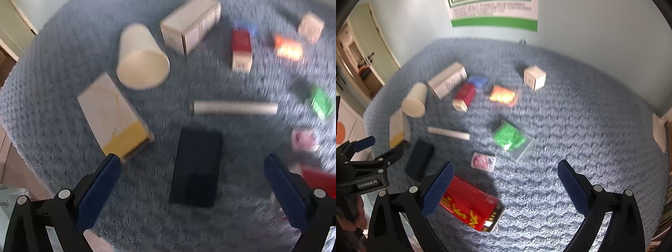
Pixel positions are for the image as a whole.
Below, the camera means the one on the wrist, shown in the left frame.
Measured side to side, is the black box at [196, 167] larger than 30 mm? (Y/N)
Y

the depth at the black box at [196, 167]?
7.1 in

